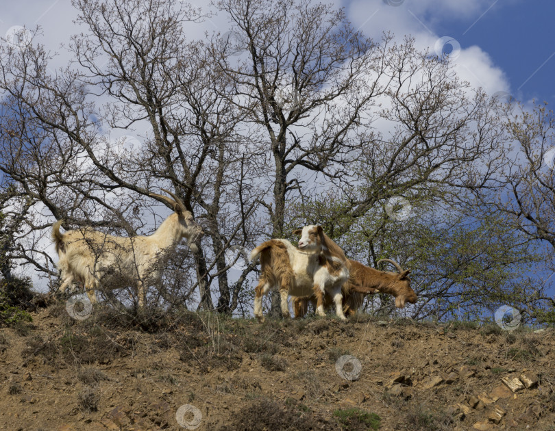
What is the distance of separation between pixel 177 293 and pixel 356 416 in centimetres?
456

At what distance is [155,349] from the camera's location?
10.8 m

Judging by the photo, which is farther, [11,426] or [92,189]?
[92,189]

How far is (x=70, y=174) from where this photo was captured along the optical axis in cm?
1953

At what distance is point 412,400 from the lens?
31.5 ft

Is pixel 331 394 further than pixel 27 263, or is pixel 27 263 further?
pixel 27 263

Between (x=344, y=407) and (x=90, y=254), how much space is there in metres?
6.29

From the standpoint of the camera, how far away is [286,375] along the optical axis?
33.4 feet

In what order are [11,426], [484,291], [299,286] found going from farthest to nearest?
[484,291], [299,286], [11,426]

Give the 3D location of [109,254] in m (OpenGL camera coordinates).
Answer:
(-3.68, -0.86, -13.15)

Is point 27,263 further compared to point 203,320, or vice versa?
point 27,263

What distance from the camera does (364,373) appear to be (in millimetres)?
10398

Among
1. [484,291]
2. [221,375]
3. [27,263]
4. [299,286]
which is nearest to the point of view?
[221,375]

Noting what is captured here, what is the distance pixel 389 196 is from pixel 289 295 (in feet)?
27.9

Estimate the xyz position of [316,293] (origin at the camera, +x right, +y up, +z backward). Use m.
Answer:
(0.85, -1.71, -13.22)

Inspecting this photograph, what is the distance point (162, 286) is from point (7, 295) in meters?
3.93

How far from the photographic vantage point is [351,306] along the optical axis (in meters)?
14.1

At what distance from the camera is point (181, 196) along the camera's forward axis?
19656 mm

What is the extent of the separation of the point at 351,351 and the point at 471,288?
10.9 meters

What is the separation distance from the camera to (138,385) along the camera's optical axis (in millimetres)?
9430

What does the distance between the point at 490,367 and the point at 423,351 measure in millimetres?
1238

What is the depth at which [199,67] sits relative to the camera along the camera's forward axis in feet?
67.3

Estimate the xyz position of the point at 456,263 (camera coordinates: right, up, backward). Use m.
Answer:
(6.26, -1.66, -21.02)
